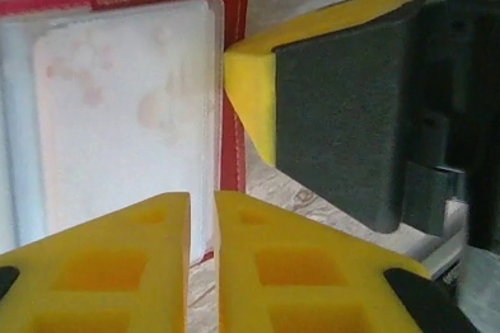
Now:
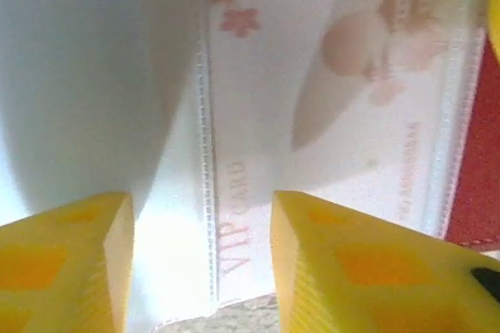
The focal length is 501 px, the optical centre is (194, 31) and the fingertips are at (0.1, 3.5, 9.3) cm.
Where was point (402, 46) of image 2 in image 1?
[180, 108]
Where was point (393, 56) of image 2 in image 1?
[175, 114]
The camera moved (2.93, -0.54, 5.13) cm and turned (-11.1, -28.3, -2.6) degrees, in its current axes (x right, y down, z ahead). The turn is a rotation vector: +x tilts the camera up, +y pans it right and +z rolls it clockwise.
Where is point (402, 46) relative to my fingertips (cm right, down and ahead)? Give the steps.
In image 1: (180, 108)
Lens distortion: too large to triangulate
Depth ≈ 9.5 cm
Right of the camera = (x - centre x) × depth / focal length = (402 - 194) × 9.5 / 501 = 3.9 cm
Down from the camera = (y - centre y) × depth / focal length = (46 - 31) × 9.5 / 501 = 0.3 cm
Offset = (right, down, depth) - fingertips = (3.9, 0.3, 9.5) - (0.1, 3.5, 9.3) = (3.8, -3.2, 0.2) cm
Would closing now pinch that exact spot? no
